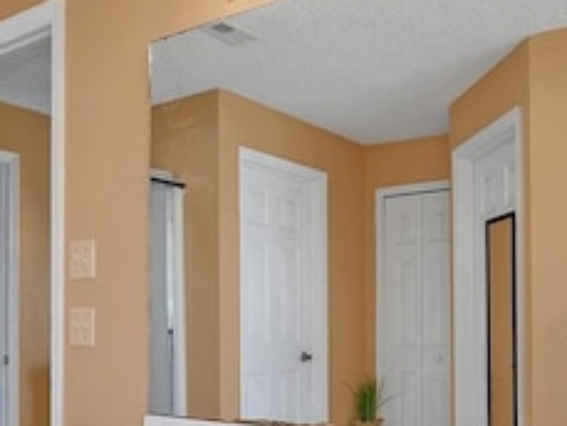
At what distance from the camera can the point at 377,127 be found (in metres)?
1.71

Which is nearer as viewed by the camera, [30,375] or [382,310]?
[382,310]

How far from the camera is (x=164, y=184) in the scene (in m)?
2.08

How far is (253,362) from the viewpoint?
1839mm

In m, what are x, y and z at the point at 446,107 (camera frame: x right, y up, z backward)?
(0.36, 0.22, -1.61)

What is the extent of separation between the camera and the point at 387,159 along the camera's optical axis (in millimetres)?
1676

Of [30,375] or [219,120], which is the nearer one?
[219,120]

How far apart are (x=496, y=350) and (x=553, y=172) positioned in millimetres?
370

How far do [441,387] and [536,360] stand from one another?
0.22 m

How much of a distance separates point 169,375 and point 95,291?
1.29 feet

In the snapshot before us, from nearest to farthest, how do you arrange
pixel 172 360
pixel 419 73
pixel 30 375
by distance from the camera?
pixel 419 73, pixel 172 360, pixel 30 375

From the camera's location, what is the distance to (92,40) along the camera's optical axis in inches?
92.5

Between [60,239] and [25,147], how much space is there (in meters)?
1.70

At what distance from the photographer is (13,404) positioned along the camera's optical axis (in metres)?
3.71

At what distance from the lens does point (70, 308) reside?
2.27 meters

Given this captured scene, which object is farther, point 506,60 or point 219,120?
point 219,120

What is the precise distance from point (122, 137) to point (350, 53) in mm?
764

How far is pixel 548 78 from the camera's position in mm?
1459

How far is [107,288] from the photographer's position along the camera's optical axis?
7.11ft

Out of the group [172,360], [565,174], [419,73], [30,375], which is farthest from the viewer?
[30,375]

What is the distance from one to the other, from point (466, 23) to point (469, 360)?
0.71 meters

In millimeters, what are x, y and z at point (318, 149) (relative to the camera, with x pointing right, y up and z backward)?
(91, 143, -1815)

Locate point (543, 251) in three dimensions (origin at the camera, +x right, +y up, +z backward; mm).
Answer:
(515, -79, -1399)
